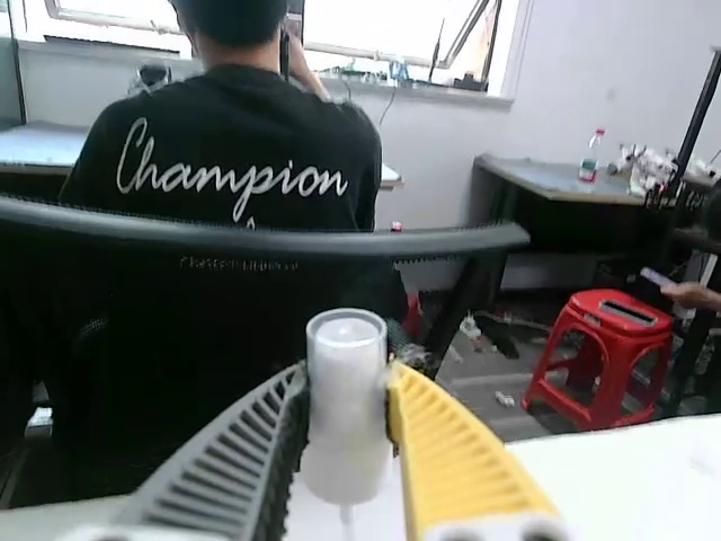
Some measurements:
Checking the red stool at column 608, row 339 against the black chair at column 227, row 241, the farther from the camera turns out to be the red stool.
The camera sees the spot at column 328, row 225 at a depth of 59.6 cm.
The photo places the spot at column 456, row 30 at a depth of 206.9 cm.
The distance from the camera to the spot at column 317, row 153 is 58.4 cm.
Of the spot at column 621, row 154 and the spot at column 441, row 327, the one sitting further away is the spot at column 621, row 154.
